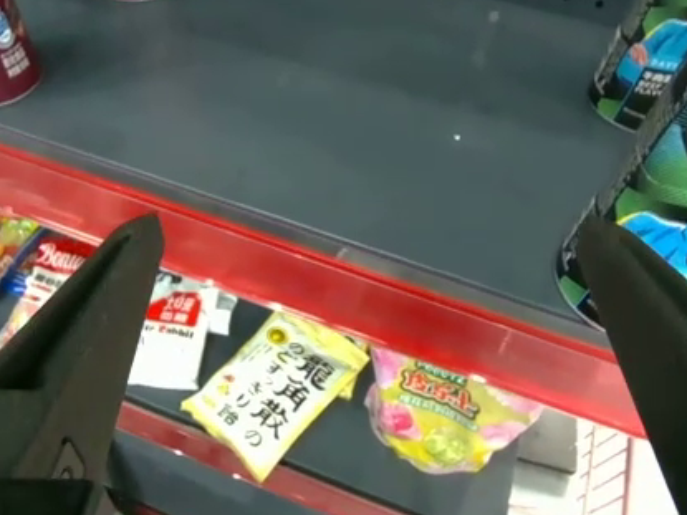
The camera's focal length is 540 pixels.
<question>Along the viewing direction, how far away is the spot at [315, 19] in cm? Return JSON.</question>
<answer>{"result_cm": 40.6}</answer>
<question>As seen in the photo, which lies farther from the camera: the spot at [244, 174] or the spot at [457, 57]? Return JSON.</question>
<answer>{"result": "spot at [457, 57]"}</answer>
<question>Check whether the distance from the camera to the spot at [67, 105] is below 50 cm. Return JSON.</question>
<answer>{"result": true}</answer>
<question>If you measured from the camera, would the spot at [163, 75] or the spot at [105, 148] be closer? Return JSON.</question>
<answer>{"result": "spot at [105, 148]"}</answer>
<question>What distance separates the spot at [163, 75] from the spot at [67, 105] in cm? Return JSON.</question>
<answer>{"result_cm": 6.2}</answer>
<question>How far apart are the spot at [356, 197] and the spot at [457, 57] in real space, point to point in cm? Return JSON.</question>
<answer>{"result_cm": 16.6}</answer>
